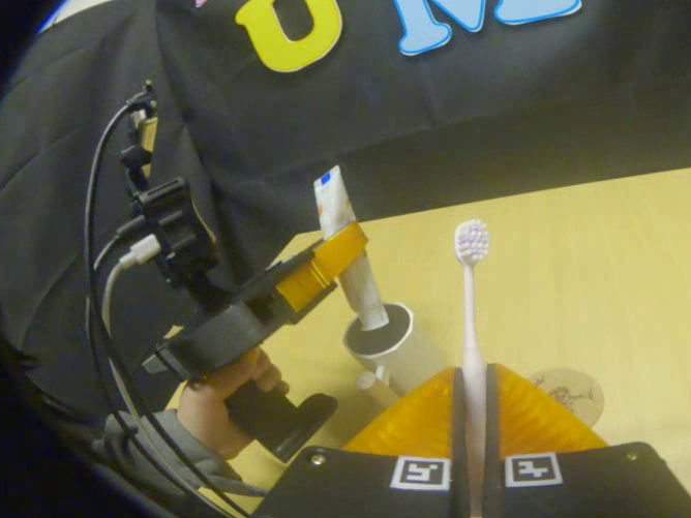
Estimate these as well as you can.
Can you tell how much farther the camera is from point (x=538, y=171) than from point (x=653, y=131)?
A: 19.7 cm
B: 31.1 cm
A: 19.7 cm

farther from camera: point (x=391, y=154) or point (x=310, y=193)?
A: point (x=310, y=193)
B: point (x=391, y=154)
A: point (x=310, y=193)

How far does the camera sit from point (x=251, y=119)?
A: 152.8 cm
B: 84.5 cm
C: 46.8 cm
B: 84.5 cm

Is point (x=562, y=464) or is point (x=412, y=443) the farther one from the camera?
A: point (x=562, y=464)
B: point (x=412, y=443)
B: point (x=412, y=443)

